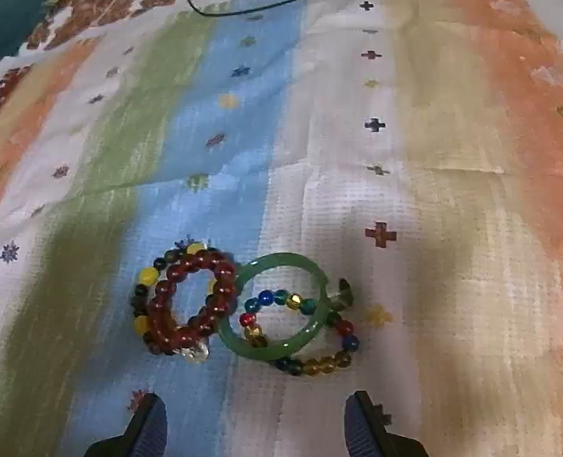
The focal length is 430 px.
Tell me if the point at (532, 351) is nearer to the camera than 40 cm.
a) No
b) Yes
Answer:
b
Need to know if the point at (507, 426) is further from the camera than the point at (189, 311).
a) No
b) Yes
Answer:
a
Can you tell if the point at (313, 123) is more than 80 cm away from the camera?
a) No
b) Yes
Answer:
a
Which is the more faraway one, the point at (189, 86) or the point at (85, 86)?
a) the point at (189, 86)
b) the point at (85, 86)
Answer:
b
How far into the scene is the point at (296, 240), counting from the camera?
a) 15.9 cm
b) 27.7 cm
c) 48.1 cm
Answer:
b
